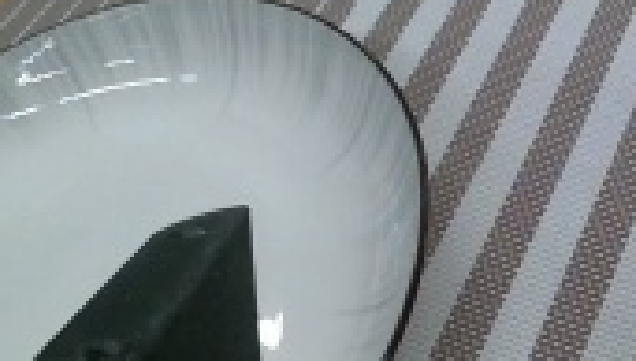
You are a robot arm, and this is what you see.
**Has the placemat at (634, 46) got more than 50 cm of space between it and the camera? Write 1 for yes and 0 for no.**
0

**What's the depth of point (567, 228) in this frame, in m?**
Roughly 0.20 m

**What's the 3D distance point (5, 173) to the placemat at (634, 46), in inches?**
Roughly 8 in

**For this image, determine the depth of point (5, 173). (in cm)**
Roughly 26 cm

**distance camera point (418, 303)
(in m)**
Roughly 0.20 m

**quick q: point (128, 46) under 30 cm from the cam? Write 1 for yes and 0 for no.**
1

